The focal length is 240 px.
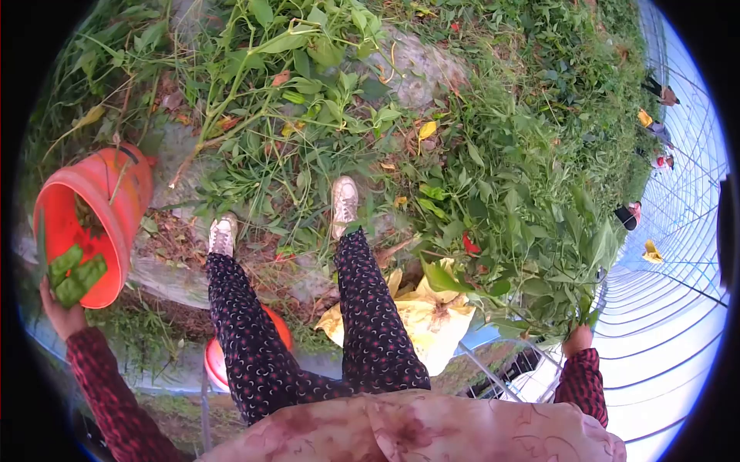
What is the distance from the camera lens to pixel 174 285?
619 mm

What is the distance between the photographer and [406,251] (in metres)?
1.02

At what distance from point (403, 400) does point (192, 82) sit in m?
0.77

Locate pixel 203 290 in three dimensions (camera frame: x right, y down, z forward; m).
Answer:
(-0.638, 0.216, 0.708)

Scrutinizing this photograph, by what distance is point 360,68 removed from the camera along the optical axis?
0.55m

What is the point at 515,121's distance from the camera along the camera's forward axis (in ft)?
1.99

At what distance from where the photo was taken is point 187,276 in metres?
0.66

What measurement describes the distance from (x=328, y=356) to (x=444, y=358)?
0.67 meters

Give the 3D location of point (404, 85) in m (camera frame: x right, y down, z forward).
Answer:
(0.098, -0.459, 0.634)

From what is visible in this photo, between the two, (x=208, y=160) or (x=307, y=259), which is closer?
(x=208, y=160)

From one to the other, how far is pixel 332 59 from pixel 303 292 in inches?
33.82

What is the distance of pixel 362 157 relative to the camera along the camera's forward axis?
70.9 cm

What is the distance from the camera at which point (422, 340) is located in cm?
105.2

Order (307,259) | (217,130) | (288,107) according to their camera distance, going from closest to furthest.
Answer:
(217,130)
(288,107)
(307,259)

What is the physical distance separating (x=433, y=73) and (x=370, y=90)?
24.2cm

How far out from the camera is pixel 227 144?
1.631ft

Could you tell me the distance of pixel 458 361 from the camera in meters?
4.09

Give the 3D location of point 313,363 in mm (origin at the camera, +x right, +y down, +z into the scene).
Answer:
(-326, 709, 1120)

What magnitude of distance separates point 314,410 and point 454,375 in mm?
5236

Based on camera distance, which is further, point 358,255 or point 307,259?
point 307,259

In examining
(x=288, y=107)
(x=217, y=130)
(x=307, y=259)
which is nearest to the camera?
(x=217, y=130)

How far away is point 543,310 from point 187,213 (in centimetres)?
101.5
